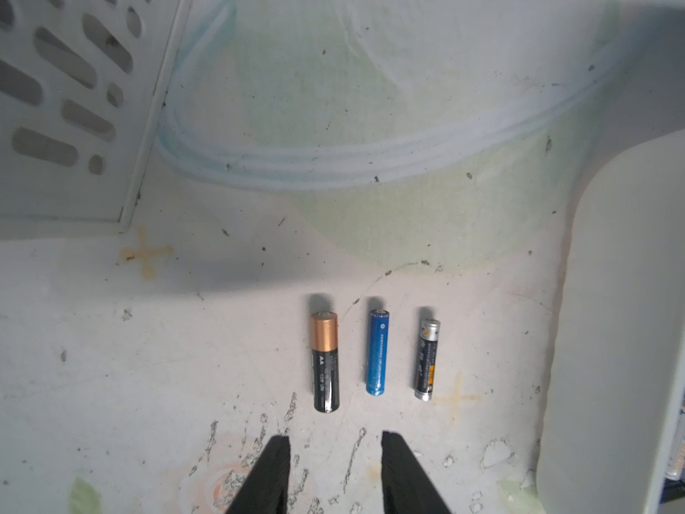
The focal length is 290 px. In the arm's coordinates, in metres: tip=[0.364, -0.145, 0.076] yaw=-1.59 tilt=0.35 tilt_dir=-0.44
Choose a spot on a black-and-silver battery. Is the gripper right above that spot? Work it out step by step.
Black-and-silver battery: pixel (431, 325)
Where the gripper would land: (321, 360)
Gap right in the picture ≈ 0.060 m
Gap up in the picture ≈ 0.013 m
Picture right, in the arm's axes = (cos(yaw), sin(yaw)) = (cos(-1.59), sin(-1.59)) = (-0.019, -1.000)
Picture up, in the arm's axes = (-sin(yaw), cos(yaw)) = (1.000, -0.019)
Move = gap right × picture right + gap up × picture up = 0.060 × (-0.019, -1.000) + 0.013 × (1.000, -0.019) = (0.012, -0.060) m
New position = tip + move = (0.364, -0.145) + (0.012, -0.060) = (0.376, -0.205) m
Length of the move = √(0.012² + (-0.060)²) = 0.061 m
Lined up (within 0.02 m)? 0.061 ≥ 0.02, so no
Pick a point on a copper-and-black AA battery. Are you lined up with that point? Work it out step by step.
Copper-and-black AA battery: pixel (325, 320)
Where the gripper would land: (321, 360)
Gap right in the picture ≈ 0.002 m
Gap up in the picture ≈ 0.019 m
Picture right, in the arm's axes = (cos(yaw), sin(yaw)) = (cos(-1.59), sin(-1.59)) = (-0.019, -1.000)
Picture up, in the arm's axes = (-sin(yaw), cos(yaw)) = (1.000, -0.019)
Move = gap right × picture right + gap up × picture up = 0.002 × (-0.019, -1.000) + 0.019 × (1.000, -0.019) = (0.019, -0.002) m
New position = tip + move = (0.364, -0.145) + (0.019, -0.002) = (0.383, -0.147) m
Length of the move = √(0.019² + (-0.002)²) = 0.019 m
Lined up (within 0.02 m)? 0.019 < 0.02, so yes
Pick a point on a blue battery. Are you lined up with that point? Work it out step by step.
Blue battery: pixel (379, 316)
Where the gripper would land: (321, 360)
Gap right in the picture ≈ 0.031 m
Gap up in the picture ≈ 0.019 m
Picture right, in the arm's axes = (cos(yaw), sin(yaw)) = (cos(-1.59), sin(-1.59)) = (-0.019, -1.000)
Picture up, in the arm's axes = (-sin(yaw), cos(yaw)) = (1.000, -0.019)
Move = gap right × picture right + gap up × picture up = 0.031 × (-0.019, -1.000) + 0.019 × (1.000, -0.019) = (0.018, -0.031) m
New position = tip + move = (0.364, -0.145) + (0.018, -0.031) = (0.382, -0.176) m
Length of the move = √(0.018² + (-0.031)²) = 0.036 m
Lined up (within 0.02 m)? 0.036 ≥ 0.02, so no
